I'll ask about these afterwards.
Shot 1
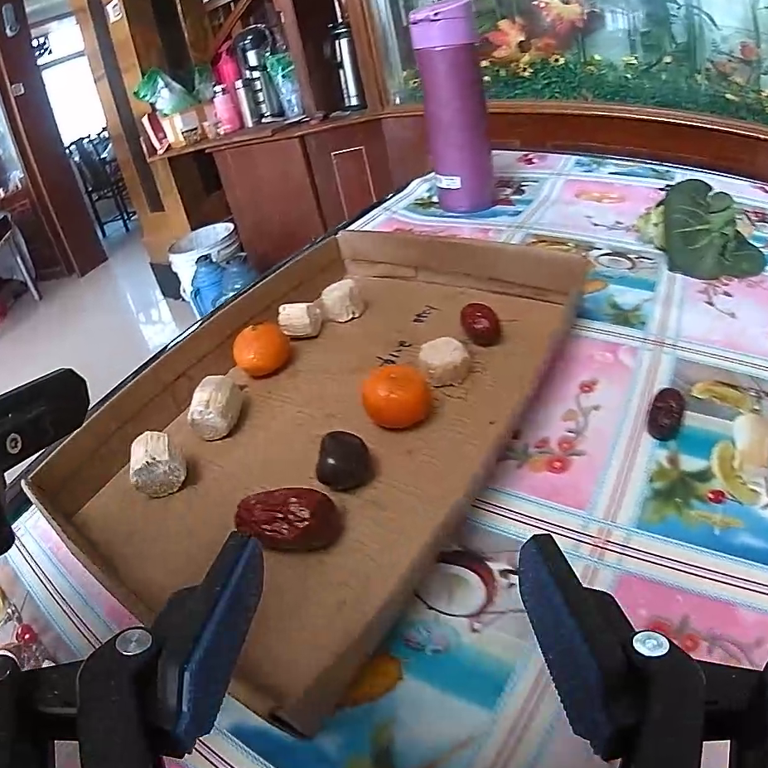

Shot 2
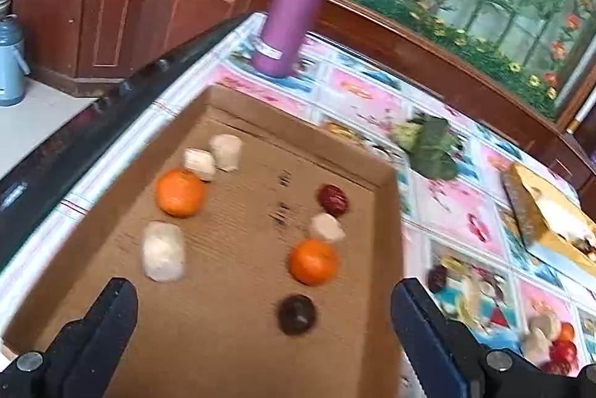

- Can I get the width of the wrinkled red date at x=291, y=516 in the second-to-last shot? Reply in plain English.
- Roughly 2.8 cm.
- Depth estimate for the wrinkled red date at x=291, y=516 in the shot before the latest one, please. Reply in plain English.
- Its depth is about 19.9 cm.
